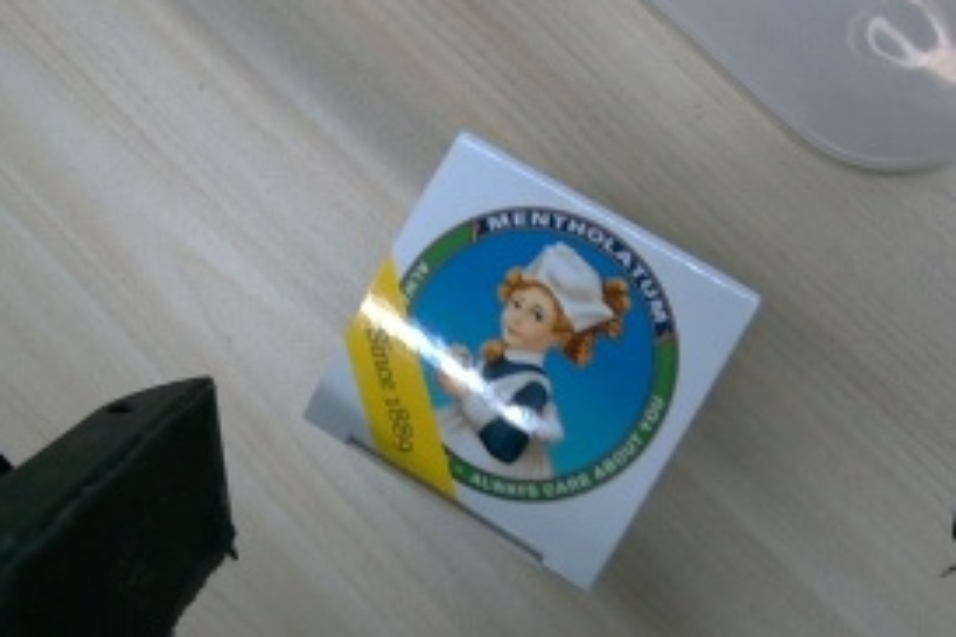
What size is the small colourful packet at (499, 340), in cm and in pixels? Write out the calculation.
Physical size: about 4.4 cm
Edge pixels: (378, 269), (674, 443)
Size in the image = sqrt((674 - 378)^2 + (443 - 269)^2) = 343 px
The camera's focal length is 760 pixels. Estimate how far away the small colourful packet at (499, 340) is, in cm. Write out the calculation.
Distance from the camera = focal length * physical size / size in the image = 760 * 4.4 / 343 = 9.7 cm
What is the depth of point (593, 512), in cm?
9.6
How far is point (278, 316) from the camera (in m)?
0.170
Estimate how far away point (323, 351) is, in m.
0.169
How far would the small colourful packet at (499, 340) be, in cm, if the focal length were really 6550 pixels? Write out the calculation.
Distance from the camera = focal length * physical size / size in the image = 6550 * 4.4 / 343 = 84.0 cm
